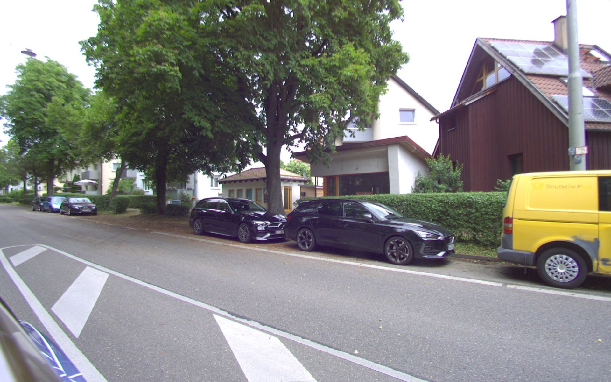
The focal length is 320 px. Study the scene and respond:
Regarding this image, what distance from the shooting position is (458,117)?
15.7 meters

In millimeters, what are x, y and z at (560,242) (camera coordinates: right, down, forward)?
(4498, 879, 5492)

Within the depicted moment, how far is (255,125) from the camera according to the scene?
1307 centimetres

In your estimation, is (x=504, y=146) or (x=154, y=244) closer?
(x=154, y=244)

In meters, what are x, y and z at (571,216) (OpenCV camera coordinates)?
(4.43, 0.43, 5.21)

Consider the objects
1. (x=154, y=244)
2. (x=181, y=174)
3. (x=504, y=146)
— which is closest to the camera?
(x=154, y=244)

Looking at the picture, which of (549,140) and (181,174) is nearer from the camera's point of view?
(549,140)

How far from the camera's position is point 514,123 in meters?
13.9

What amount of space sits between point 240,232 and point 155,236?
3.57m

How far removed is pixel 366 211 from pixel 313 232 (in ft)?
5.72

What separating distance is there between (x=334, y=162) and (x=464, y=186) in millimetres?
6619

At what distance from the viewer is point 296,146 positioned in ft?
52.0

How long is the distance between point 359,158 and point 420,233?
10.4 metres

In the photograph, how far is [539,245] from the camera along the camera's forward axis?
17.7ft

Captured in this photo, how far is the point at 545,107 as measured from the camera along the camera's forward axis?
12.5 m

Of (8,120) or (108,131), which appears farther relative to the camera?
(8,120)

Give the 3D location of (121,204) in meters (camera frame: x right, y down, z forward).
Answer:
(-14.33, 1.16, 25.31)

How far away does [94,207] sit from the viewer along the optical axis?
80.8 ft

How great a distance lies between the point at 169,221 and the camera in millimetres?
18587

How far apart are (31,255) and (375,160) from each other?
13825 millimetres

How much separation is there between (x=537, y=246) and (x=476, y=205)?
3.07 metres

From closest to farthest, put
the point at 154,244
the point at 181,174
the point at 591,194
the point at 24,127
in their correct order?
the point at 591,194
the point at 154,244
the point at 181,174
the point at 24,127

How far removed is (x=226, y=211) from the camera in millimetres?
10742
